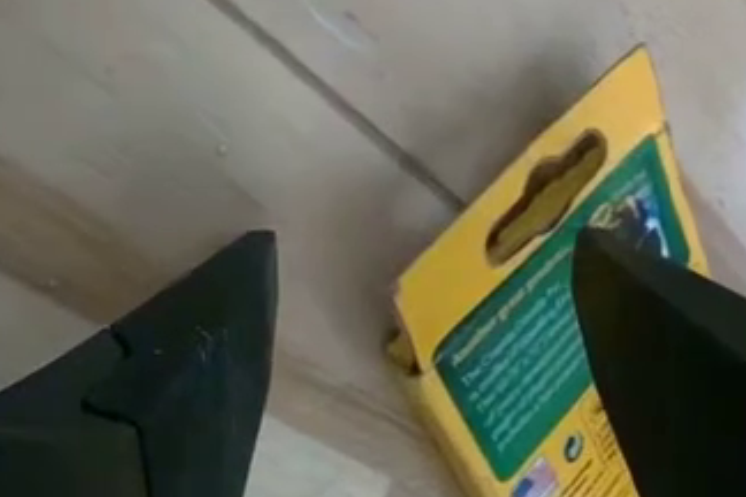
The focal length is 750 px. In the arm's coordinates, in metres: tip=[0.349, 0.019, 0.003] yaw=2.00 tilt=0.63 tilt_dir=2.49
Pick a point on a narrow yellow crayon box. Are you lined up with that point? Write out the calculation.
Narrow yellow crayon box: at (484, 348)
Spot straight below the gripper: (347, 236)
Offset right in the image ≈ 0.022 m
Offset up in the image ≈ -0.021 m
Image right, in the arm's axes = (cos(yaw), sin(yaw)) = (cos(2.00), sin(2.00)) = (-0.416, 0.909)
Image up, in the arm's axes = (-sin(yaw), cos(yaw)) = (-0.909, -0.416)
Move = offset right × image right + offset up × image up = 0.022 × (-0.416, 0.909) + (-0.021) × (-0.909, -0.416) = (0.010, 0.029) m
Target = tip + move = (0.349, 0.019) + (0.010, 0.029) = (0.359, 0.048) m
Distance to move = √(0.010² + 0.029²) = 0.031 m
Lined up (within 0.02 m)? 0.031 ≥ 0.02, so no
